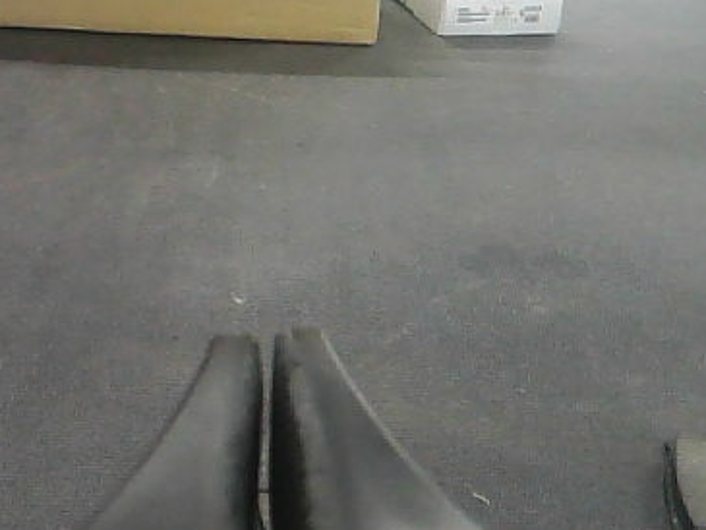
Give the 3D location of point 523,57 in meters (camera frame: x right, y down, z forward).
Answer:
(0.175, -0.214, 0.984)

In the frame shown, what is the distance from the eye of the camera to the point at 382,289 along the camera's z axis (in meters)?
0.52

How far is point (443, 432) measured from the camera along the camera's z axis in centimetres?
41.6

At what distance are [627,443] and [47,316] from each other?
0.27 metres

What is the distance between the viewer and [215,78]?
2.812 feet

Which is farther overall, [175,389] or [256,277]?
[256,277]

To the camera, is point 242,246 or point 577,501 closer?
point 577,501

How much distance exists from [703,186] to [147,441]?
0.46m

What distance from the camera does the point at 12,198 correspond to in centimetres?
59.4

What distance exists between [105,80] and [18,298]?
0.40 m

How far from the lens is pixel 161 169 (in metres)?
0.66

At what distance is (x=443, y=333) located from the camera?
19.12 inches

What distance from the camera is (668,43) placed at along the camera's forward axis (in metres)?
1.07

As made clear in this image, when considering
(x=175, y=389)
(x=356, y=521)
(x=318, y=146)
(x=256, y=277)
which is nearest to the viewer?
(x=356, y=521)

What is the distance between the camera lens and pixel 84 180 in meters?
0.63

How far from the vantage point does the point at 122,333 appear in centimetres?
46.3

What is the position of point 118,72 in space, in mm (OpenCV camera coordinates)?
(-215, -177, 853)

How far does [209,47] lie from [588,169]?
0.43m

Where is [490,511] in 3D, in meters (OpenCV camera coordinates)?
(0.050, 0.091, 0.376)

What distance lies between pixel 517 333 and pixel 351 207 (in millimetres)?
166

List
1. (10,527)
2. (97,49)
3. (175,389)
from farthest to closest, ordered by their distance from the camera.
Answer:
1. (97,49)
2. (175,389)
3. (10,527)

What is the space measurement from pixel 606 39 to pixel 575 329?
2.180ft
